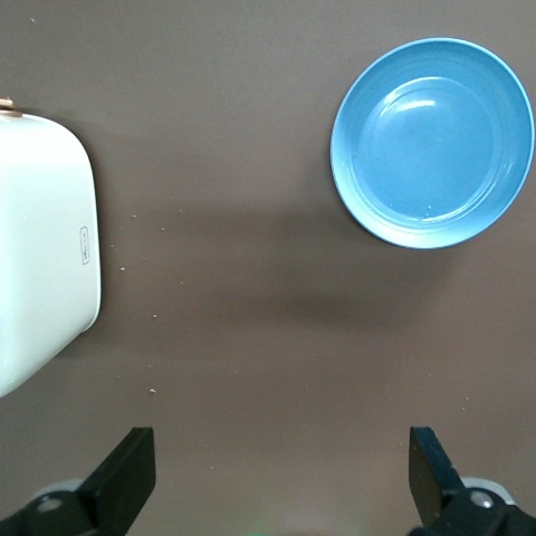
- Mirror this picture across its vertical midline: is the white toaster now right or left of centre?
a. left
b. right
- b.
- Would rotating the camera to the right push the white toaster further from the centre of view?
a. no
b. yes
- b.
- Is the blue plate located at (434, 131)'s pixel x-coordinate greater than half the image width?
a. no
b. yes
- b.
